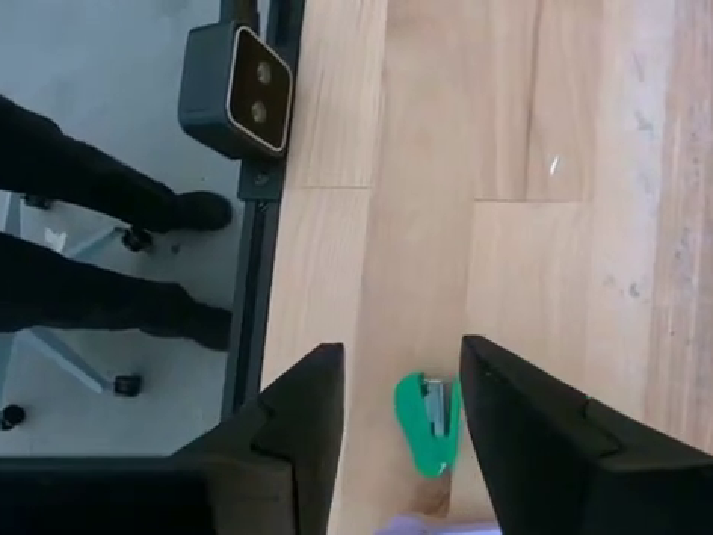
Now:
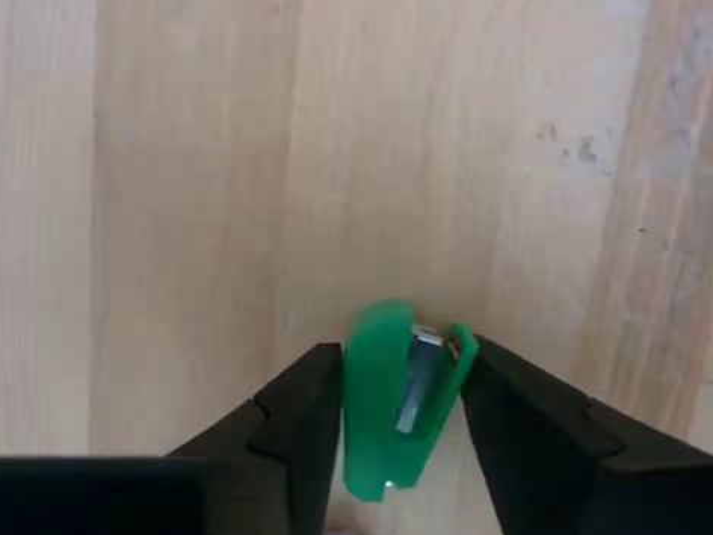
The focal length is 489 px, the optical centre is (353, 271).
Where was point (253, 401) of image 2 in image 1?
on the gripper
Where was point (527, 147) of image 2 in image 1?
[599, 289]
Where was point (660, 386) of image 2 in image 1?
[701, 427]
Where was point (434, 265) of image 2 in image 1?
[551, 352]
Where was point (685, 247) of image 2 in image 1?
[700, 342]
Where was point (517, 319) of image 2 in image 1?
[603, 384]
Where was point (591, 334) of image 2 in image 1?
[650, 394]
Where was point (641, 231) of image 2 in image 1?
[671, 334]
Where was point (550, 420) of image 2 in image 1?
on the gripper
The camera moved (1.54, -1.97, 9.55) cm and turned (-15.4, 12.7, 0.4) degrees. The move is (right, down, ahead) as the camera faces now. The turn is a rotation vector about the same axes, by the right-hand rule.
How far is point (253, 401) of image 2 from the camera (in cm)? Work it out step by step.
Same point in image 1: it moves with the camera, so can't triangulate
Depth by eye ≈ 7.3 cm
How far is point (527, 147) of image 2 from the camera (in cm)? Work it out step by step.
Same point in image 1: (599, 289)
Lens distortion: small
Corrected for the turn = (599, 289) rotated by (15.4, -12.7, -0.4) degrees = (479, 158)
Shift in x = 479 − 527 = -48 px
Pixels from centre = 479 − 353 = 126 px
Depth = (focal length × move right − pixels from centre × move ahead) / shift = (489 × 1.54 − 126 × 9.55) / (-48) = (753.06 − 1203.3) / (-48) = -450.24 / (-48) = 9.4 cm
